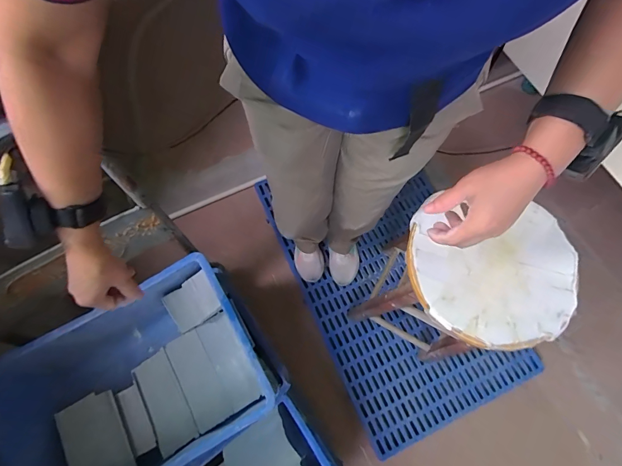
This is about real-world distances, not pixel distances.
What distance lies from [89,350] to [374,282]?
0.834 m

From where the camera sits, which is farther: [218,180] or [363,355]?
[218,180]

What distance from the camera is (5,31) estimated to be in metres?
0.279

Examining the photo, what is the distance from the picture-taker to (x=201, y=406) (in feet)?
2.386

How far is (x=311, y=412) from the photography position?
1.057 meters

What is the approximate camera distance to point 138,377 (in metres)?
0.742

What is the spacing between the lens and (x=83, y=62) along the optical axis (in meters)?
0.316

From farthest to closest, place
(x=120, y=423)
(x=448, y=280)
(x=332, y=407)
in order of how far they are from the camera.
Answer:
(x=332, y=407), (x=120, y=423), (x=448, y=280)

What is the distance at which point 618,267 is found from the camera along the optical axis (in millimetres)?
1272

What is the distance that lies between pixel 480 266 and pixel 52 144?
60.7 cm

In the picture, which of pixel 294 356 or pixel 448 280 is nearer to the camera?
pixel 448 280

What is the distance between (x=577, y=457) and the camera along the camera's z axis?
3.697 feet

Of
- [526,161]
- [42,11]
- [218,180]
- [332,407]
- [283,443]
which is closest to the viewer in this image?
[42,11]

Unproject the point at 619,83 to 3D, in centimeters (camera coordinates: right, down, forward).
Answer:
(27.3, -13.3, 30.6)

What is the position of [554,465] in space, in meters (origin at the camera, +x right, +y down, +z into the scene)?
(0.816, 0.779, 1.161)

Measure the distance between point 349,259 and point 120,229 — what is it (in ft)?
2.260

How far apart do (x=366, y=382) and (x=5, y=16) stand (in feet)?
3.700

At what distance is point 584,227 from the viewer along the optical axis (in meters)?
1.344

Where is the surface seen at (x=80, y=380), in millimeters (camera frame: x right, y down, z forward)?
(-545, 350, 819)

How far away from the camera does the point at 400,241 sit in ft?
3.286

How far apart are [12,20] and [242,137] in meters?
1.025

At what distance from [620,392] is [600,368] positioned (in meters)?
0.081
